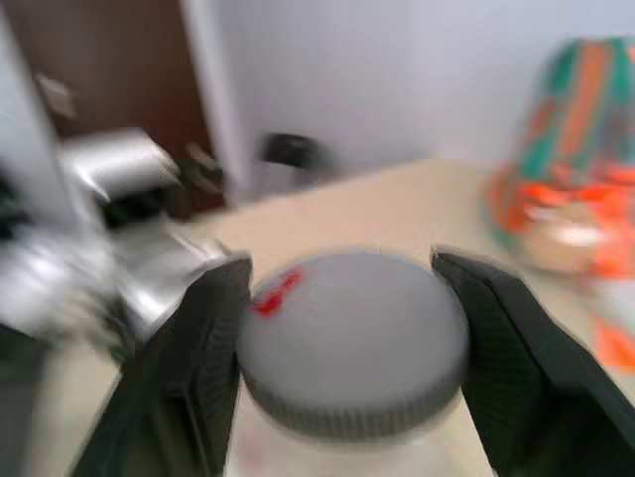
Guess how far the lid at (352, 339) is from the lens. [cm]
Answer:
about 7.7 centimeters
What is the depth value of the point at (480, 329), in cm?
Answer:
about 7.4 centimeters
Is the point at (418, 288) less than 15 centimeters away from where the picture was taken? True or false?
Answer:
true
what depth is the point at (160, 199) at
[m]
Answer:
about 0.200 meters
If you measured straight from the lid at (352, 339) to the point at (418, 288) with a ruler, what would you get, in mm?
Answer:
about 20 millimeters
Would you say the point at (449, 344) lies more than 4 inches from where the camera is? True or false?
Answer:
false
